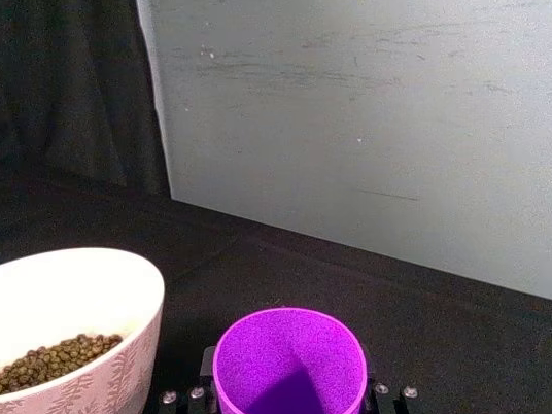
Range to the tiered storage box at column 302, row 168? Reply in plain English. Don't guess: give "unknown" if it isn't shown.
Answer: unknown
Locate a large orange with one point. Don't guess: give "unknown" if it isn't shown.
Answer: unknown
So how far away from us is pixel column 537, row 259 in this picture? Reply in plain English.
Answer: The camera is separated from pixel column 537, row 259 by 61.1 cm.
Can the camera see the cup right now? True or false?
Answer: True
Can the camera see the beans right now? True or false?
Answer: True
